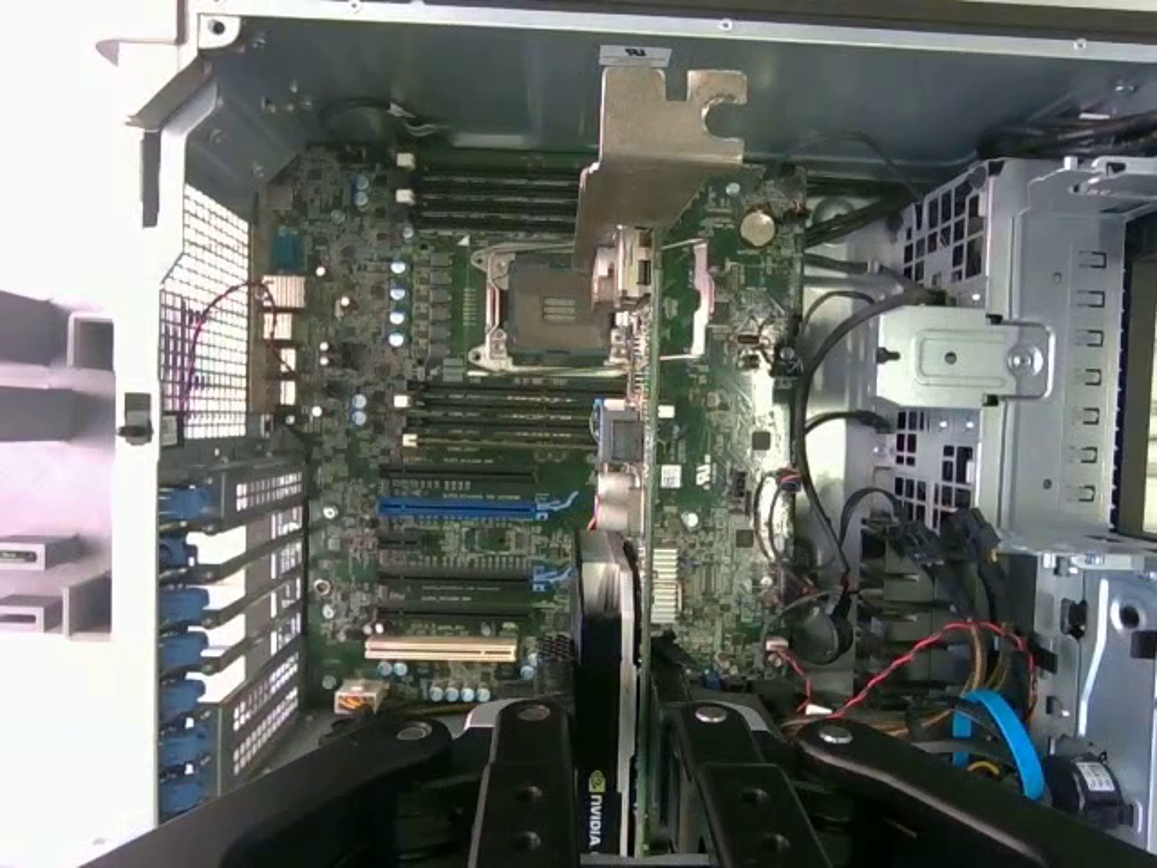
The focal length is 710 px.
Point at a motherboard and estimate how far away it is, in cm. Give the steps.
Position in the image: (483, 411)
Edges: (295, 429), (787, 429)
Size in the image = 787 - 295 = 492 px
True size ≈ 28.6 cm
Depth = focal length * true size / size in the image = 710 * 28.6 / 492 = 41.3 cm
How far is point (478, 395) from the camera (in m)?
0.411
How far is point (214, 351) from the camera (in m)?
0.335
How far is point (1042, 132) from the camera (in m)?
0.340
